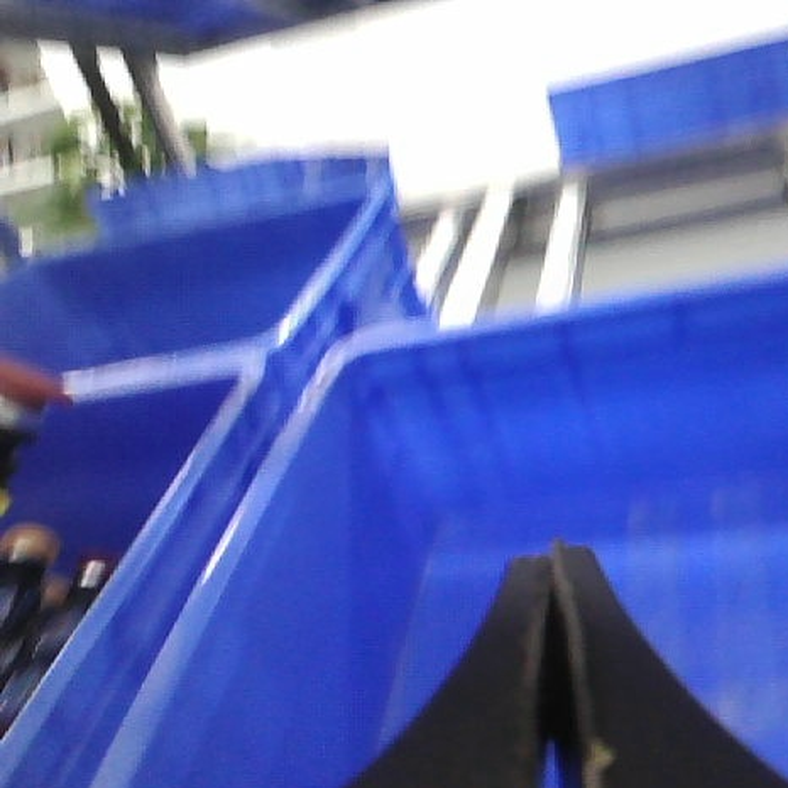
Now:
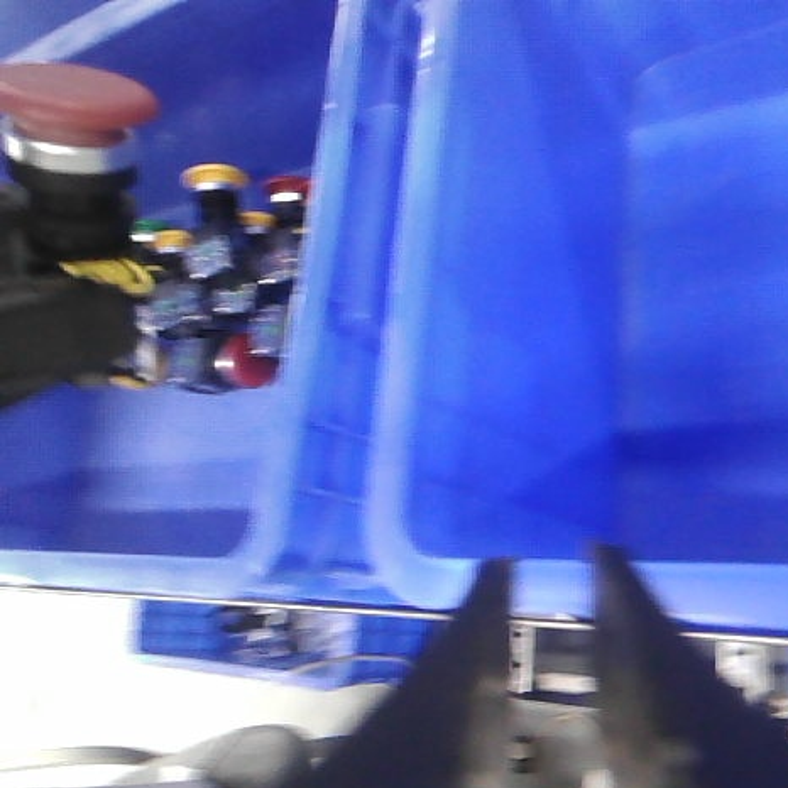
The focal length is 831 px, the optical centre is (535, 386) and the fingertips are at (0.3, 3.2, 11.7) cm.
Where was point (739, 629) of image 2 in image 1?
out of view
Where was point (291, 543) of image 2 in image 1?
out of view
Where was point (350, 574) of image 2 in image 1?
out of view
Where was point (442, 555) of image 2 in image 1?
out of view
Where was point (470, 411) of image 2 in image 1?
[220, 735]
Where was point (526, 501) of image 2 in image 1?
out of view
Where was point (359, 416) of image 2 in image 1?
[107, 722]
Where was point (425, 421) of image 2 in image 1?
[175, 722]
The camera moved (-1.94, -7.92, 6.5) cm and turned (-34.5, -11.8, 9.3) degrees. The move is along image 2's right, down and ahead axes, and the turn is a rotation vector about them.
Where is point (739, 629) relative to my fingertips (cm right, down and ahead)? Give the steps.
Match in image 1: out of view, so can't triangulate
Depth by eye ≈ 21.6 cm
Right of the camera = (x − centre x) × depth / focal length = (739 − 535) × 21.6 / 831 = 5.3 cm
Down from the camera = (y − centre y) × depth / focal length = (629 − 386) × 21.6 / 831 = 6.3 cm
Offset = (right, down, depth) − fingertips = (5.3, 6.3, 21.6) − (0.3, 3.2, 11.7) = (5.0, 3.1, 9.9) cm
If I closed now, would that point be between the fingertips? no
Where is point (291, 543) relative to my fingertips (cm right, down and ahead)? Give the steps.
Match in image 1: out of view, so can't triangulate
Depth by eye ≈ 30.7 cm
Right of the camera = (x − centre x) × depth / focal length = (291 − 535) × 30.7 / 831 = -9.0 cm
Down from the camera = (y − centre y) × depth / focal length = (543 − 386) × 30.7 / 831 = 5.8 cm
Offset = (right, down, depth) − fingertips = (-9.0, 5.8, 30.7) − (0.3, 3.2, 11.7) = (-9.3, 2.6, 19.0) cm
If I closed now, would that point be between the fingertips? no
